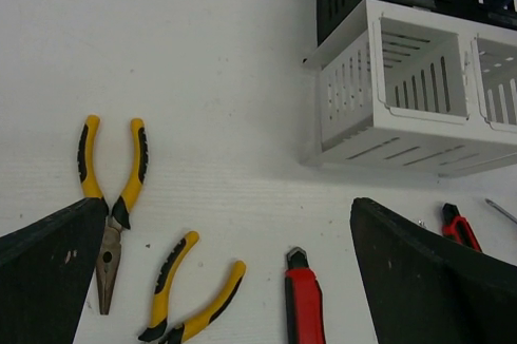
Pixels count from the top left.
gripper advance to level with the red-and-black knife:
0.9 inches
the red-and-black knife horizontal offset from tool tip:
Right by 2.6 inches
